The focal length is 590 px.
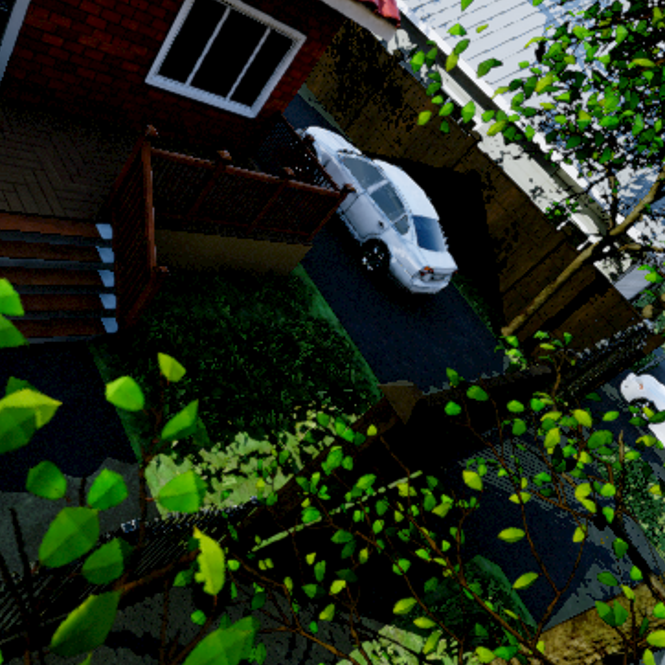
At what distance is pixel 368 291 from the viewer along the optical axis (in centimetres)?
1104

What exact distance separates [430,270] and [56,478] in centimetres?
1082

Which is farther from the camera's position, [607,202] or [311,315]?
[607,202]

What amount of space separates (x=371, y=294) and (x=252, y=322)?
3639mm

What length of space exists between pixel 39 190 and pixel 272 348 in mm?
3494

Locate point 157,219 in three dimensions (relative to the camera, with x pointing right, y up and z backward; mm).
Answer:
(-2094, 1339, -6820)

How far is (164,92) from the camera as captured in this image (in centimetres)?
772

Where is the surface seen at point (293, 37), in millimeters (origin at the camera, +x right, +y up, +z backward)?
(-582, 4133, -8225)

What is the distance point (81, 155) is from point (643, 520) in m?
12.4

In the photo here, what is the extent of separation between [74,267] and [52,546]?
597 cm

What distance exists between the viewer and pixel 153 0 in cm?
665

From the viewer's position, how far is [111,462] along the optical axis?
5.27 metres

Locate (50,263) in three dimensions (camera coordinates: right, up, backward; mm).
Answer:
(-2811, 686, -5646)

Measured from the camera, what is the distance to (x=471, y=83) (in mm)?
16807

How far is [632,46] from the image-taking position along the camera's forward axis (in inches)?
182

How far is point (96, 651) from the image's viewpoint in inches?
167

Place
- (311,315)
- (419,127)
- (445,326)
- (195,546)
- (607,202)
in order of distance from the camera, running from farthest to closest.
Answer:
(419,127) > (607,202) > (445,326) > (311,315) > (195,546)

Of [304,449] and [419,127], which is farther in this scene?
[419,127]

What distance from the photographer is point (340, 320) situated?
9658 millimetres

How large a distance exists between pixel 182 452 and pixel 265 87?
562 centimetres

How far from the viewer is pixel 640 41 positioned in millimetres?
4227

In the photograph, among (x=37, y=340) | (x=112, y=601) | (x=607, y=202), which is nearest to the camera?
(x=112, y=601)

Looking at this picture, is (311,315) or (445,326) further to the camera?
(445,326)
